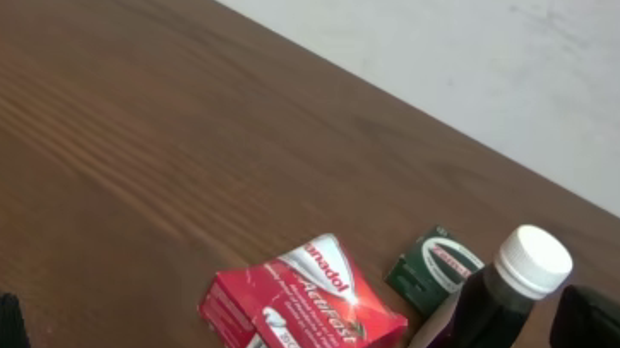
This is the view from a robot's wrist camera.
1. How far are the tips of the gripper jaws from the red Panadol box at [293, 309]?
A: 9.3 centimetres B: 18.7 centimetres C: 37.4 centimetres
B
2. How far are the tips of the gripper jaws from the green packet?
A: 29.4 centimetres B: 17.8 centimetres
A
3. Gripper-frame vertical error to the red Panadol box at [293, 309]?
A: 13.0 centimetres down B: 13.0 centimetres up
A
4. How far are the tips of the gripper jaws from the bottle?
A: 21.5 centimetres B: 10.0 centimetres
A
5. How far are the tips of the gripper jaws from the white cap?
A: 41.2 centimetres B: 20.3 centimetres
B
